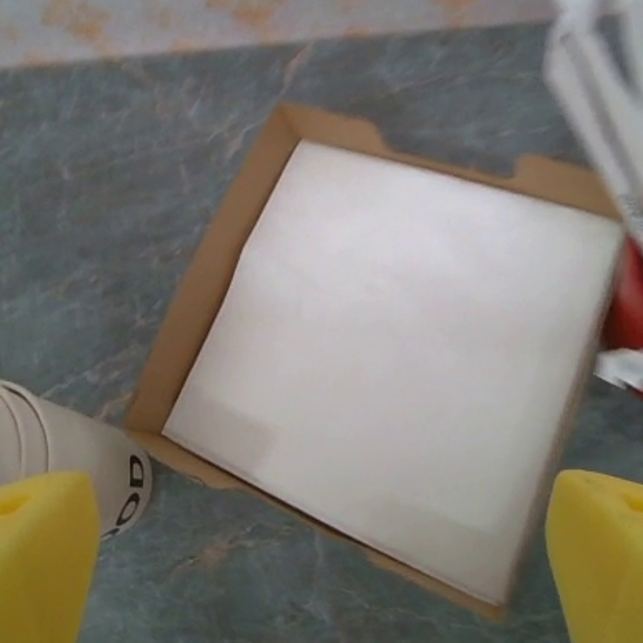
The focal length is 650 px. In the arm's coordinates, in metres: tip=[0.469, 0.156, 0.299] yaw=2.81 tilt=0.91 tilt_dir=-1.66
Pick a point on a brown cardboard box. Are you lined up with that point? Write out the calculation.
Brown cardboard box: pixel (543, 179)
Going straight down, the gripper lands at: (472, 534)
Error right in the picture ≈ 0.055 m
Error up in the picture ≈ 0.172 m
Picture right, in the arm's axes = (cos(yaw), sin(yaw)) = (cos(2.81), sin(2.81)) = (-0.946, 0.326)
Picture up, in the arm's axes = (-sin(yaw), cos(yaw)) = (-0.326, -0.946)
Move = error right × picture right + error up × picture up = 0.055 × (-0.946, 0.326) + 0.172 × (-0.326, -0.946) = (-0.108, -0.145) m
Goal = tip + move = (0.469, 0.156) + (-0.108, -0.145) = (0.361, 0.011) m
Distance to move = √((-0.108)² + (-0.145)²) = 0.181 m
Lined up (within 0.02 m)? 0.181 ≥ 0.02, so no
